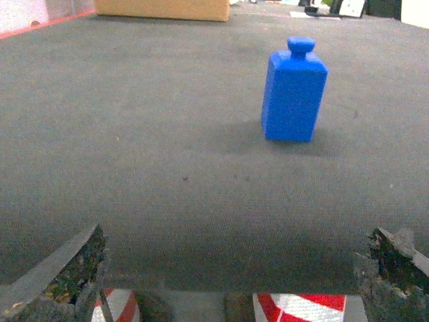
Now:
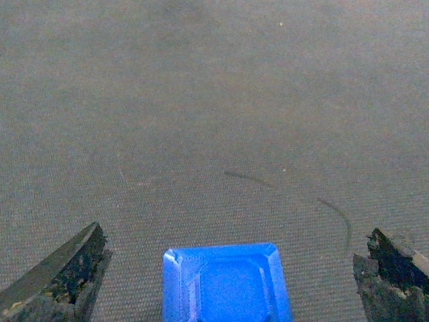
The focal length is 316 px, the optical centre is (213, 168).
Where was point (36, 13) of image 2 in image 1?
[167, 47]
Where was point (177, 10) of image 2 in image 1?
[251, 50]
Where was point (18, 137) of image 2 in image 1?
[173, 78]
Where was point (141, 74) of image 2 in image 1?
[235, 67]
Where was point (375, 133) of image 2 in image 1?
[379, 91]
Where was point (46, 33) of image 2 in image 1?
[176, 53]
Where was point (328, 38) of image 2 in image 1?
[350, 64]
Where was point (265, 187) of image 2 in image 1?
hidden
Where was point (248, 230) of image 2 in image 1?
hidden
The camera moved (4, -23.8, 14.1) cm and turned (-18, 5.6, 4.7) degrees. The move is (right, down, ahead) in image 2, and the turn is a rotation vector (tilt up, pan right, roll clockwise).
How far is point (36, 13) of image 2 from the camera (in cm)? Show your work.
Same point in image 1: (167, 47)
Lens distortion: small
Without the rotation = (167, 47) rotated by (18, -5.6, -4.7) degrees = (105, -85)
Parallax in y = -85 − 13 = -98 px
Pixels from centre = -85 − 168 = -253 px
Depth = (focal length × move down − pixels from centre × move ahead) ÷ parallax = (316 × (-23.8) − (-253) × 14.1) ÷ (-98) = (-7520.8 − (-3567.3)) ÷ (-98) = -3953.5 ÷ (-98) = 40.3 cm
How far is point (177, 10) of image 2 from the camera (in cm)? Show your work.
Same point in image 1: (251, 50)
Lens distortion: small
Without the rotation = (251, 50) rotated by (18, -5.6, -4.7) degrees = (208, -84)
Parallax in y = -84 − 10 = -94 px
Pixels from centre = -84 − 168 = -252 px
Depth = (focal length × move down − pixels from centre × move ahead) ÷ parallax = (316 × (-23.8) − (-252) × 14.1) ÷ (-94) = (-7520.8 − (-3553.2)) ÷ (-94) = -3967.6 ÷ (-94) = 42.2 cm
